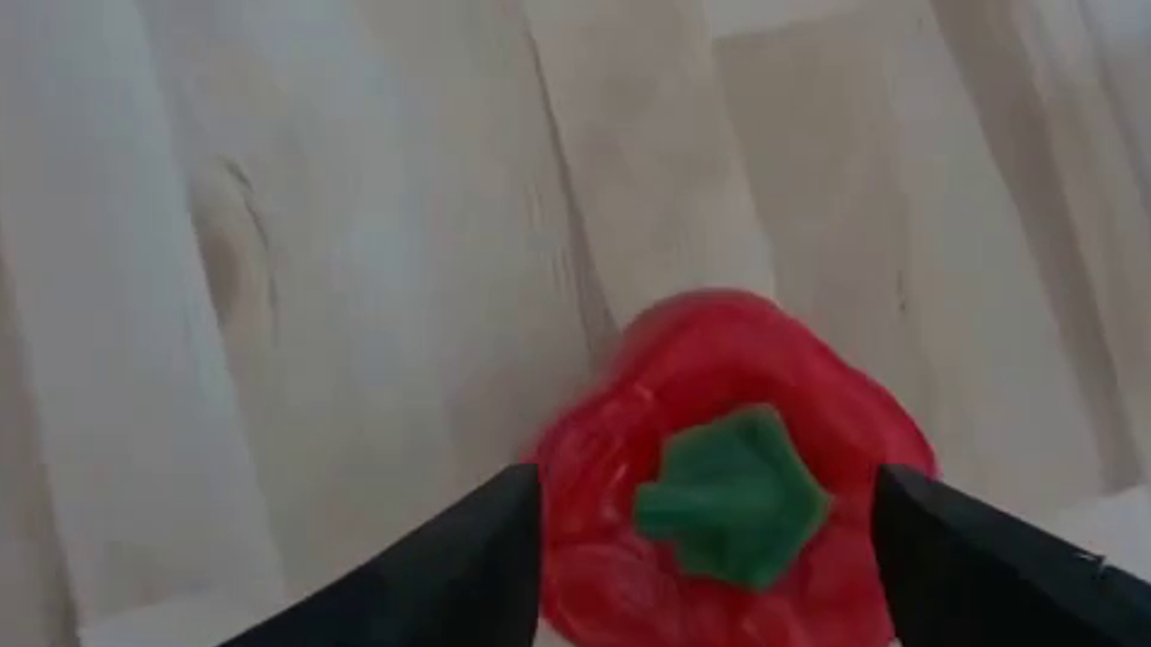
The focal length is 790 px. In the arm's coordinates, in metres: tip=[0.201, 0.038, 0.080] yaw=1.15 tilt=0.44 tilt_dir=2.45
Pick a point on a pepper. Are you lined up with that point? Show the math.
Pepper: at (717, 452)
Where the gripper would land: (695, 484)
Error right in the picture ≈ 0.004 m
Error up in the picture ≈ 0.005 m
Picture right, in the arm's axes = (cos(yaw), sin(yaw)) = (cos(1.15), sin(1.15)) = (0.408, 0.913)
Picture up, in the arm's axes = (-sin(yaw), cos(yaw)) = (-0.913, 0.408)
Move = error right × picture right + error up × picture up = 0.004 × (0.408, 0.913) + 0.005 × (-0.913, 0.408) = (-0.003, 0.006) m
Goal = tip + move = (0.201, 0.038) + (-0.003, 0.006) = (0.198, 0.044) m
Distance to move = √((-0.003)² + 0.006²) = 0.007 m
Lined up (within 0.02 m)? 0.007 < 0.02, so yes
